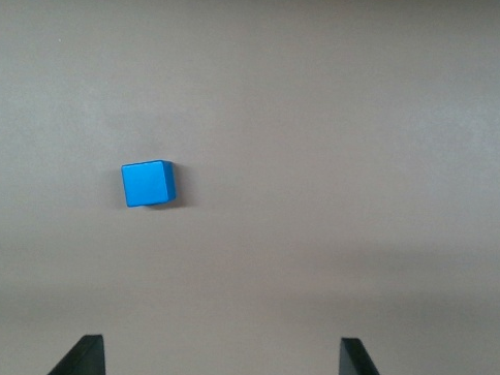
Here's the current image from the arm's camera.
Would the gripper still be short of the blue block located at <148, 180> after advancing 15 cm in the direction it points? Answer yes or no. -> Yes.
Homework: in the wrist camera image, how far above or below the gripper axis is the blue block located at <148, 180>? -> Up: 5.0 cm.
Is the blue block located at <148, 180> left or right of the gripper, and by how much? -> Left: 10.5 cm.
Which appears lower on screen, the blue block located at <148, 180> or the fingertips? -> The fingertips.
